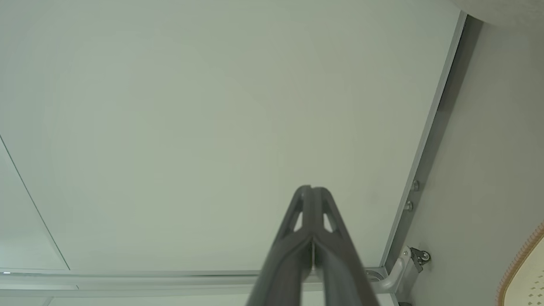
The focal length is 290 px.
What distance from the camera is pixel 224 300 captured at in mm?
962

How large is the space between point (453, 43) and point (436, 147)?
1.054 feet

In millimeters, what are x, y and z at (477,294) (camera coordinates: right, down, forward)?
(529, 361, 640)

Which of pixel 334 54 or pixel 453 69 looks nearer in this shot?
pixel 334 54

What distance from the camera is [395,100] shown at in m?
0.776

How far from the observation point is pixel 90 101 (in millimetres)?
791

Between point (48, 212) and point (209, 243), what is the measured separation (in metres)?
0.509

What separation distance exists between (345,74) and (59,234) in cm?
105.5

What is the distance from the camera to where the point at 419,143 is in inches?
32.76

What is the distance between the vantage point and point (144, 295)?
3.316 feet

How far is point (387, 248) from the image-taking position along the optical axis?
41.35 inches

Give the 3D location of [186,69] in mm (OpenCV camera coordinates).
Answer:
(-205, -201, 759)

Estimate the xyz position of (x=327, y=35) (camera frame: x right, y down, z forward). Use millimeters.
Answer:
(135, -277, 714)

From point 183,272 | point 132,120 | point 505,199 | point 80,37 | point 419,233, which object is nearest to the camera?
point 505,199

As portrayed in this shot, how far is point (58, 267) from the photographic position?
1.087 meters

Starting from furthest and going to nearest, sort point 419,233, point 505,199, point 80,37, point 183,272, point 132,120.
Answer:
point 183,272 > point 419,233 > point 132,120 > point 80,37 > point 505,199

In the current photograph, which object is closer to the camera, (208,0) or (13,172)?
(208,0)

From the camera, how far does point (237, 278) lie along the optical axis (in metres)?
1.072

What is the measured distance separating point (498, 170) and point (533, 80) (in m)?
0.202

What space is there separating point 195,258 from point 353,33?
0.904 m

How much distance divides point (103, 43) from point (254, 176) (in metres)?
0.489

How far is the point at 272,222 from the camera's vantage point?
0.980 meters

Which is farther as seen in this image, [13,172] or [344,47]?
[13,172]
